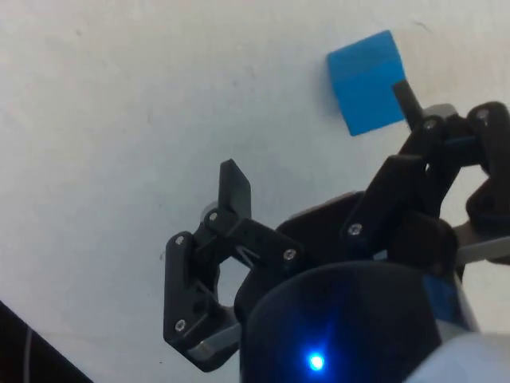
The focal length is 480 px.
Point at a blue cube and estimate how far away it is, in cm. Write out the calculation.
Position in the image: (366, 82)
Endpoints: (355, 42), (384, 125)
Size in the image = sqrt((384 - 355)^2 + (125 - 42)^2) = 88 px
Physical size ≈ 6.7 cm
Distance from the camera = focal length * physical size / size in the image = 480 * 6.7 / 88 = 36.5 cm
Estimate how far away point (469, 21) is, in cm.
35.8
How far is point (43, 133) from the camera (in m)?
0.44
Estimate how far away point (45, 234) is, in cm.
51.8
